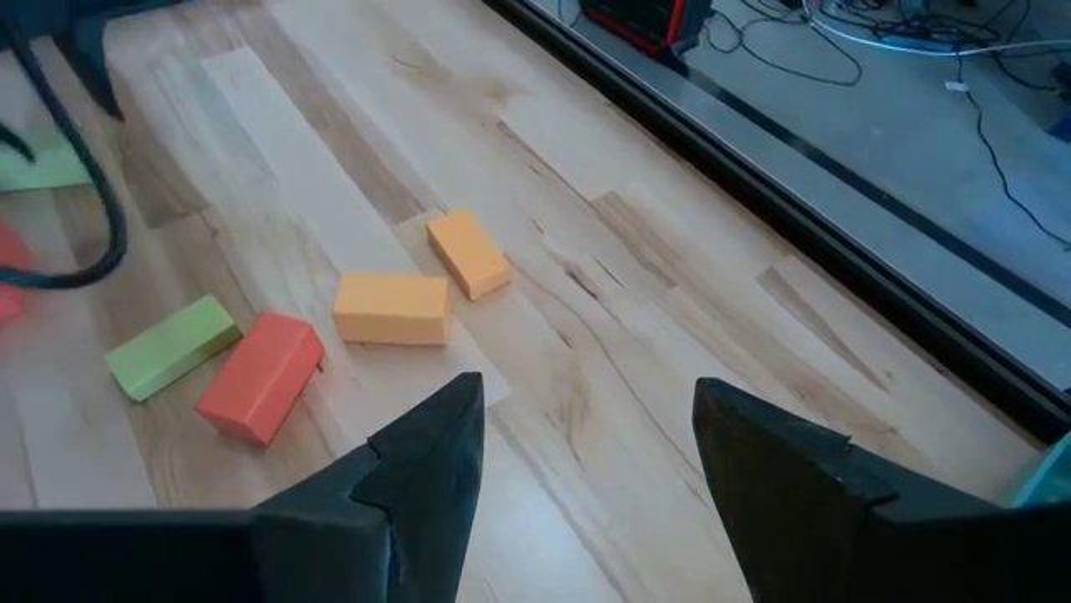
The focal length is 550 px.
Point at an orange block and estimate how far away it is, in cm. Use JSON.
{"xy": [246, 402], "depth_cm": 26.0}
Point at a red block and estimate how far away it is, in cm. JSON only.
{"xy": [12, 250], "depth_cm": 33.5}
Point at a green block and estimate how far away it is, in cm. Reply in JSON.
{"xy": [194, 334], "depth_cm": 29.7}
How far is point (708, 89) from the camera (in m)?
2.111
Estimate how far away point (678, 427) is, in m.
0.298
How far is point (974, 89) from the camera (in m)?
2.219
